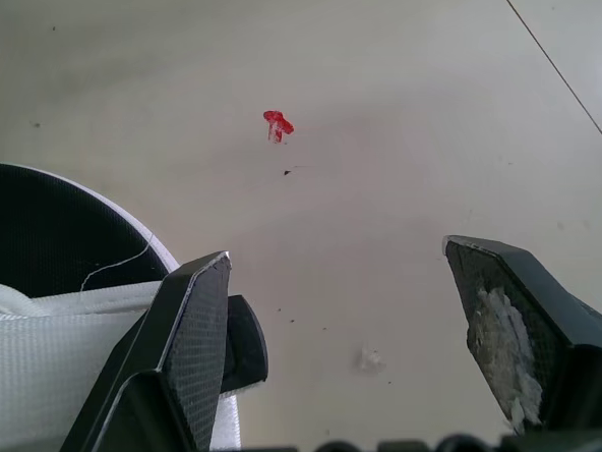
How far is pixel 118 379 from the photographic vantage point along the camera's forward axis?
0.062 metres

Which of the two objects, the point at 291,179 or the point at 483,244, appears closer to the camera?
the point at 483,244

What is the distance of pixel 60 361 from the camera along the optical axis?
91 millimetres

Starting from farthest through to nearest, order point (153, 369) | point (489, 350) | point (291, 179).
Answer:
1. point (291, 179)
2. point (489, 350)
3. point (153, 369)

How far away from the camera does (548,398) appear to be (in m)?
0.067

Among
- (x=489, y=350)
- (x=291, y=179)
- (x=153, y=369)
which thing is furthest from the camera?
(x=291, y=179)

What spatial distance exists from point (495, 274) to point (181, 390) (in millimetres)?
67

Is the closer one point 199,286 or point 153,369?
point 153,369

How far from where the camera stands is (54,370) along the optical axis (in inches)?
3.52

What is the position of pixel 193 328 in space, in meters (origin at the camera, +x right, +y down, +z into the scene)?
(-0.021, 0.020, 0.076)

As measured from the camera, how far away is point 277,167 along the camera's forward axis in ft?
0.670

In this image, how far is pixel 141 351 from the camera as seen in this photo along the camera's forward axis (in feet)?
0.209

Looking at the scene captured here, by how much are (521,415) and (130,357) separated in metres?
0.074

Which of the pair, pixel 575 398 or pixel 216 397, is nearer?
pixel 575 398

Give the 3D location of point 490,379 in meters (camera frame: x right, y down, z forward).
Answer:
(0.041, 0.033, 0.085)

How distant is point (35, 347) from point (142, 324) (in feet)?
0.134

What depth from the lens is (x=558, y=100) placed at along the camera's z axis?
23.6 cm

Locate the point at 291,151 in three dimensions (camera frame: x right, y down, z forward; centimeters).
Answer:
(-0.5, -3.9, 20.9)

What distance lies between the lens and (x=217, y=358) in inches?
3.52

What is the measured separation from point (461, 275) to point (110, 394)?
0.082 metres

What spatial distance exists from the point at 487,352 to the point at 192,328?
0.063 m

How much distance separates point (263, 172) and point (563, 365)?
16.1 centimetres

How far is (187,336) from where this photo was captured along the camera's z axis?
0.239 ft
